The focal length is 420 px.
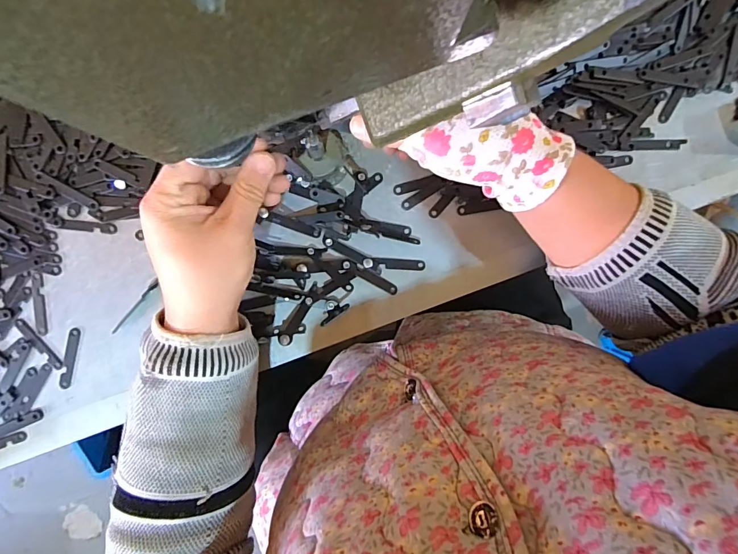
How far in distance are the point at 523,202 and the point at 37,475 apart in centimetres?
153.3

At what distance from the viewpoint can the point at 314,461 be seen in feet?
1.011

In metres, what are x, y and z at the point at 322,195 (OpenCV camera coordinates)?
(-0.038, -0.067, 0.344)

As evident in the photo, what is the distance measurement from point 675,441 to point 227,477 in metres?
0.263

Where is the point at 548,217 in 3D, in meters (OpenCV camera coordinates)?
(0.115, -0.038, 0.268)

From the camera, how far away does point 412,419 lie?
0.920 ft

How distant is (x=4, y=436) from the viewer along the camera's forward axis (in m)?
0.354

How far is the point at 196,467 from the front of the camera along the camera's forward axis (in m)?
0.271

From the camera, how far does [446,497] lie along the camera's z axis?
0.742 feet

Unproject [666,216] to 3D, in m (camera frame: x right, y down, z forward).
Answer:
(0.186, -0.038, 0.261)

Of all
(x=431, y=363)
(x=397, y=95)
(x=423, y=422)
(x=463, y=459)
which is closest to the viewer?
(x=397, y=95)

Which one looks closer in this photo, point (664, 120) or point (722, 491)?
point (722, 491)

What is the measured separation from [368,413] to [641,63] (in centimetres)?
36.4

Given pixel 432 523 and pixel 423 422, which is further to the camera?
pixel 423 422

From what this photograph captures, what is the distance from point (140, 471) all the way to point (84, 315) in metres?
0.154

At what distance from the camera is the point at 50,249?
34.2cm

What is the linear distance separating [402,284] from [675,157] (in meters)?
0.259

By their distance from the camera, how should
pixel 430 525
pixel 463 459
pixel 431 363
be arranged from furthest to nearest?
1. pixel 431 363
2. pixel 463 459
3. pixel 430 525

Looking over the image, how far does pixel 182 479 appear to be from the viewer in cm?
26.8

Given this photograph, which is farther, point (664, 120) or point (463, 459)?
point (664, 120)

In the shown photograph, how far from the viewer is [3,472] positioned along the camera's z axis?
113.5cm

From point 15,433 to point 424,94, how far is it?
0.427m

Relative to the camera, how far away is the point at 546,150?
0.243 m
